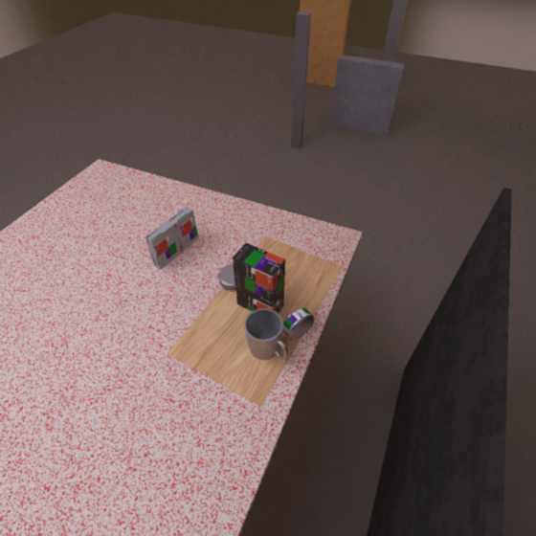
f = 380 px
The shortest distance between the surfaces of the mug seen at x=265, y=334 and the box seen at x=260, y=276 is 3.3cm.
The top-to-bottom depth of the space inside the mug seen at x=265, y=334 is 10.1cm.
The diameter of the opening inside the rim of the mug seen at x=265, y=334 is 8.4cm.
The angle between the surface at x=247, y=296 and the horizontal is 90 degrees.
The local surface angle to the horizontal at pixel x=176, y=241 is 90 degrees.
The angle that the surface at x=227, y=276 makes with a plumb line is 89 degrees.
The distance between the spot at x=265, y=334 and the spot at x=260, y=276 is 17.8cm.
